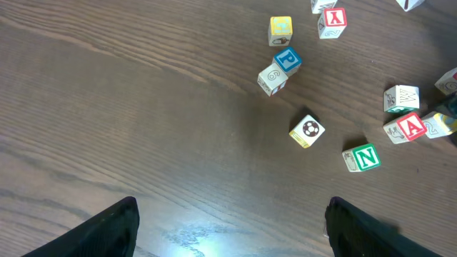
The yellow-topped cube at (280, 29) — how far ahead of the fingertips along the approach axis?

29.2 cm.

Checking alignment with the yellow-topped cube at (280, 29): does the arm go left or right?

Right.

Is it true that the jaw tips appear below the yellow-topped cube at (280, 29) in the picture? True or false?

True.

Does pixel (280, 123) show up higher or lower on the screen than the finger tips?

Higher.

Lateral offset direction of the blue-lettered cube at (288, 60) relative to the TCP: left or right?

Right.

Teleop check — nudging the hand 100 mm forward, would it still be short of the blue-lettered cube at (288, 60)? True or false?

True.

